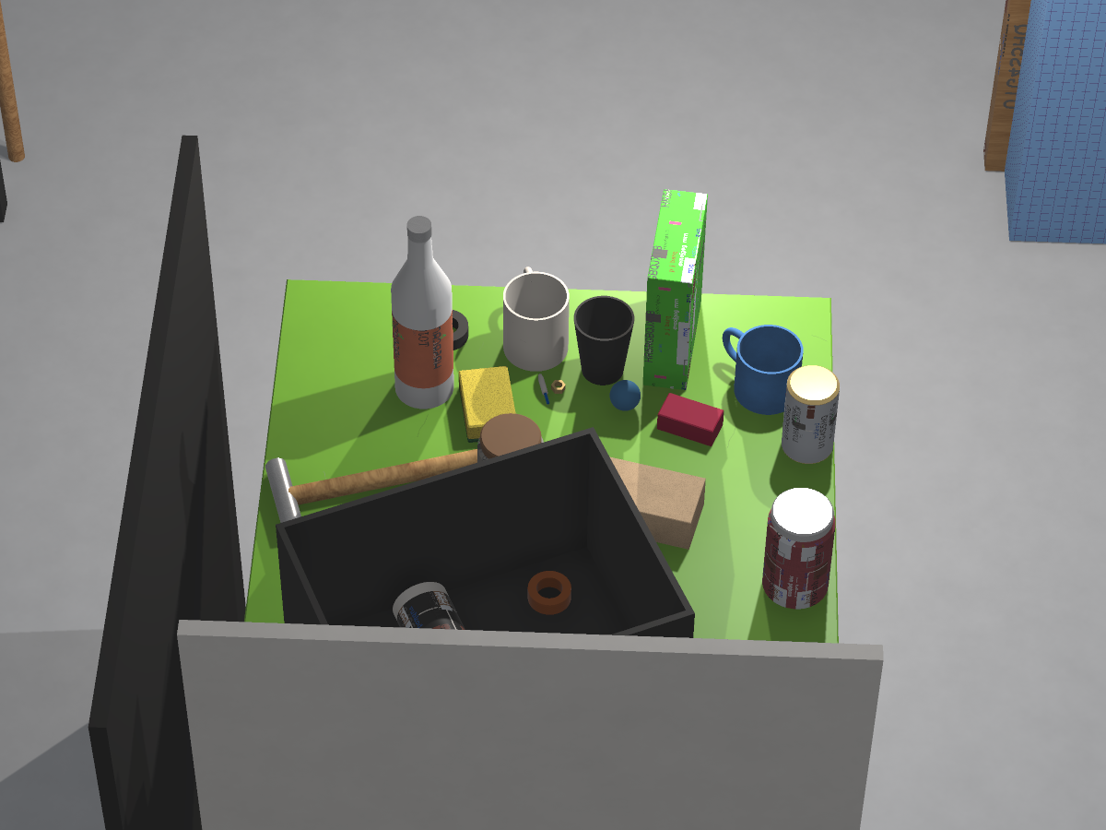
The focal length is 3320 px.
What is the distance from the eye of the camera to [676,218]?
420.8 cm

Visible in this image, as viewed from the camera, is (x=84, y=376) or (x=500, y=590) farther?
(x=84, y=376)

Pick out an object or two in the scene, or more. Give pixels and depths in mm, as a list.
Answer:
- bottle (422, 324): 4143 mm

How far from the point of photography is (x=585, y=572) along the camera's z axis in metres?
4.091

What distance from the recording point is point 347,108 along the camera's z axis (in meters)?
5.741

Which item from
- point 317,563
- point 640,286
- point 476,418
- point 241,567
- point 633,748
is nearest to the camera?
point 633,748

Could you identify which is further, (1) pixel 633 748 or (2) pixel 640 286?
(2) pixel 640 286

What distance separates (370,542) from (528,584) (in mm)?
226

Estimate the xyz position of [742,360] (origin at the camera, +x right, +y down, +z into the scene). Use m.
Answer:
(0.240, -0.070, 4.218)

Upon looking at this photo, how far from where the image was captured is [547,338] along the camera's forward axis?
13.993ft

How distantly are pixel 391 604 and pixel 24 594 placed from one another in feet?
3.844

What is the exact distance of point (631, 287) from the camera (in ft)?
17.951

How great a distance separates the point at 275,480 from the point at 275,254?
140.7 centimetres

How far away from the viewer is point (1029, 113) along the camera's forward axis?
209.43 inches

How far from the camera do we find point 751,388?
4236 mm

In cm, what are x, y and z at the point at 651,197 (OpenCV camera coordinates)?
(16.6, -36.6, 560.6)

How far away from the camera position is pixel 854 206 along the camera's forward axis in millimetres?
5597

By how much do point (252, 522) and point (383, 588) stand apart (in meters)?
1.156
